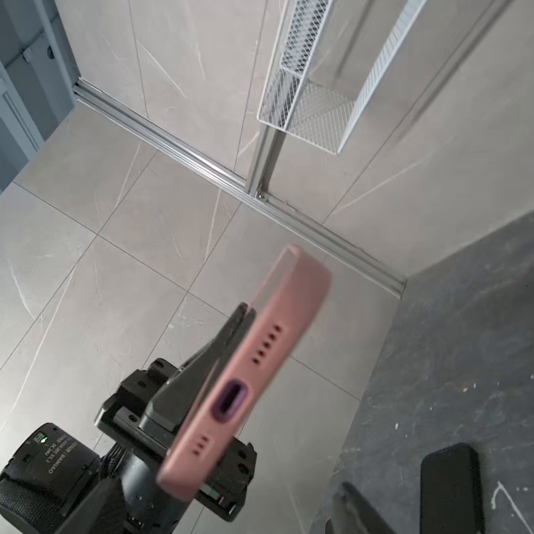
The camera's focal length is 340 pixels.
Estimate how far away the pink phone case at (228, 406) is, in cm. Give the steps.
Physical size ≈ 6.7 cm
Opposite edges: (177, 498), (312, 257)
Size in pixels = √((312 - 177)² + (498 - 257)²) = 276 px
Depth = focal length · physical size / size in pixels = 340 · 6.7 / 276 = 8.3 cm
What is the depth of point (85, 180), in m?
0.840
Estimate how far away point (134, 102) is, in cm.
82.6
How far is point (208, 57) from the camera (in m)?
0.604
